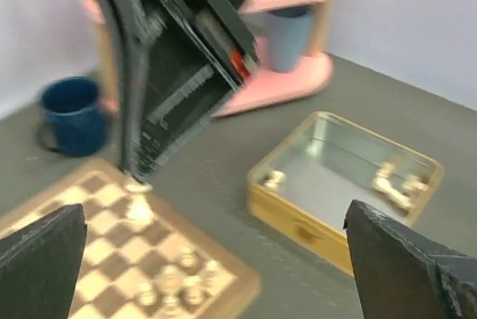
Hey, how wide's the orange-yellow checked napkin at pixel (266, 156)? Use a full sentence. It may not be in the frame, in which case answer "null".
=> null
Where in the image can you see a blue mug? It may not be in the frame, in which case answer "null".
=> (74, 115)
